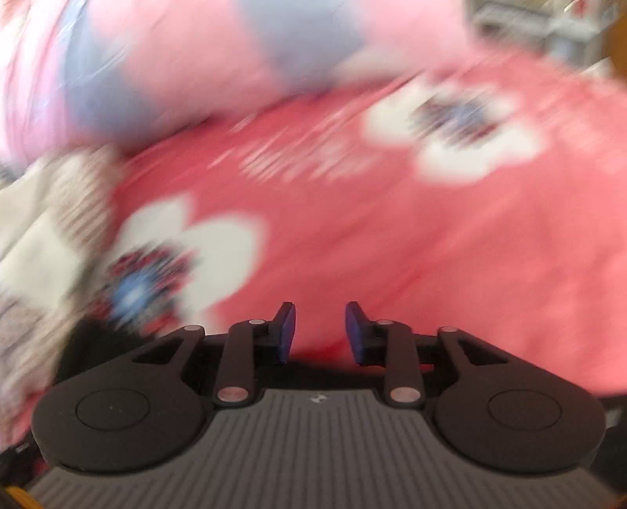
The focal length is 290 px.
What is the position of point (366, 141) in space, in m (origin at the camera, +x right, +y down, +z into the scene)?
(0.051, -0.109, 0.302)

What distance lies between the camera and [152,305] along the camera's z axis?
8.21 inches

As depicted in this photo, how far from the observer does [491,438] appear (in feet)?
0.122

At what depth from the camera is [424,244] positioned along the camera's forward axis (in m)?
0.202

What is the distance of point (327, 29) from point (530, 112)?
300 mm

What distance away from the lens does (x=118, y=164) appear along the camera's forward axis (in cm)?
32.0

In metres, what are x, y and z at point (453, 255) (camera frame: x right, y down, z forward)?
(0.095, 0.009, 0.191)

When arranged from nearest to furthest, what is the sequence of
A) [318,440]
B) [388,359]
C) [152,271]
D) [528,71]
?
1. [318,440]
2. [388,359]
3. [152,271]
4. [528,71]

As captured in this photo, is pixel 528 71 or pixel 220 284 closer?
pixel 220 284

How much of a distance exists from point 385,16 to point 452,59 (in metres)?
0.142

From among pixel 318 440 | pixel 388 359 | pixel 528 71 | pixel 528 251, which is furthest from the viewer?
pixel 528 71

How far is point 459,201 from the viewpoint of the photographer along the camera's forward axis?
224 mm

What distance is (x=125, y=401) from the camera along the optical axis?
0.044 metres

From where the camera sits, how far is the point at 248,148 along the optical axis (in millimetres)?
332

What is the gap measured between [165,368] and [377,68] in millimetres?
419

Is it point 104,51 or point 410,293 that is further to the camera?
point 104,51

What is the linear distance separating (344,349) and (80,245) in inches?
9.86

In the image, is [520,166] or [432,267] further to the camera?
[520,166]

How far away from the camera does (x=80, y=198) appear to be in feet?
0.721

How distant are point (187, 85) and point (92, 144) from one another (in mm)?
202

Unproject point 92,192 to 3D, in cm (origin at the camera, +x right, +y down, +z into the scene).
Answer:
(-23.1, -5.0, 22.9)

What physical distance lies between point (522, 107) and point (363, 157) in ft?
0.903

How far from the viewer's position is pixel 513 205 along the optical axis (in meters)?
0.210
